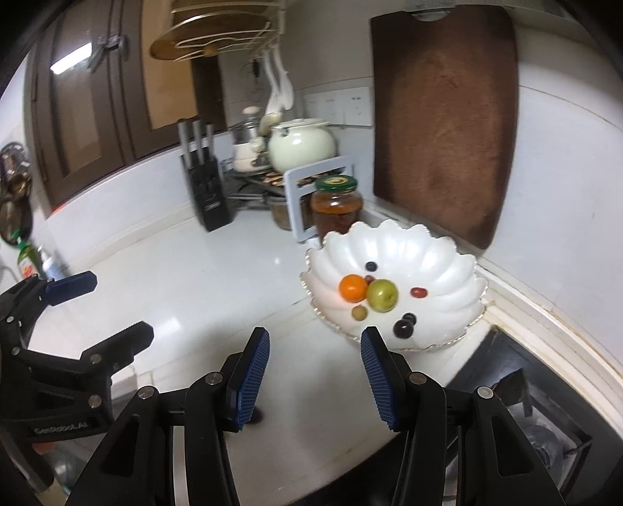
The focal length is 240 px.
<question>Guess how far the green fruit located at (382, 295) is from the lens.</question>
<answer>326 mm</answer>
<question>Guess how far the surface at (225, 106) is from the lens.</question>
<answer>666 mm</answer>
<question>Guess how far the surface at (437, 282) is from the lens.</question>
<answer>381 mm</answer>
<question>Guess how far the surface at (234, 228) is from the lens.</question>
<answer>642 mm</answer>
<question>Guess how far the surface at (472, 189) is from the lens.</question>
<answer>287 mm</answer>
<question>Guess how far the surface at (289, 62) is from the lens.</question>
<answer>527 mm</answer>
